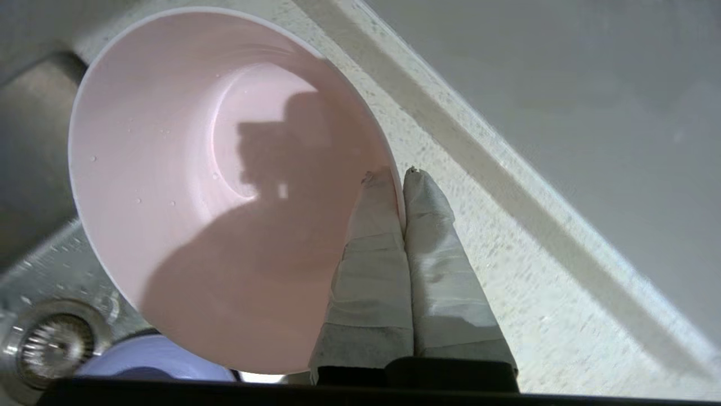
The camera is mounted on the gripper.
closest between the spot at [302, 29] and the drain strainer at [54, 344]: The spot at [302, 29].
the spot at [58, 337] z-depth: 42.1 centimetres.
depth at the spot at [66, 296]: 42.7 centimetres.
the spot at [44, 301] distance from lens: 42.0 centimetres.
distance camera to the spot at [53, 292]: 42.2 centimetres.
